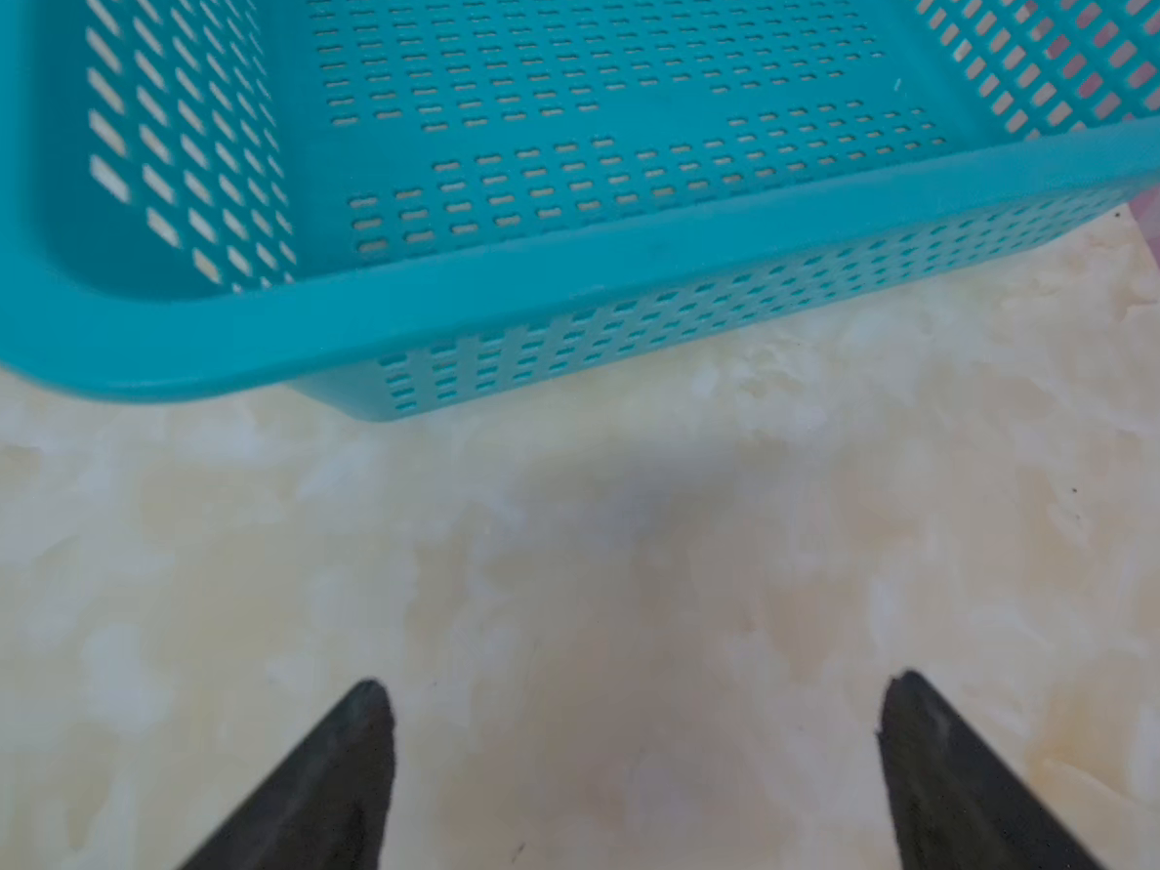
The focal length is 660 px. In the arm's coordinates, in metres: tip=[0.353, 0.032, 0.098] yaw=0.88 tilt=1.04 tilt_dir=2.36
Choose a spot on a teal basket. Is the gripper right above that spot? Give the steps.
Teal basket: pixel (412, 321)
Where the gripper would land: (572, 744)
Offset right in the image ≈ -0.035 m
Offset up in the image ≈ 0.044 m
Image right, in the arm's axes = (cos(yaw), sin(yaw)) = (cos(0.88), sin(0.88)) = (0.637, 0.771)
Image up, in the arm's axes = (-sin(yaw), cos(yaw)) = (-0.771, 0.637)
Move = offset right * image right + offset up * image up = -0.035 * (0.637, 0.771) + 0.044 * (-0.771, 0.637) = (-0.056, 0.001) m
Goal = tip + move = (0.353, 0.032) + (-0.056, 0.001) = (0.297, 0.033) m
Distance to move = sqrt((-0.056)^2 + 0.001^2) = 0.056 m
Lined up (within 0.02 m)? 0.056 >= 0.02, so no
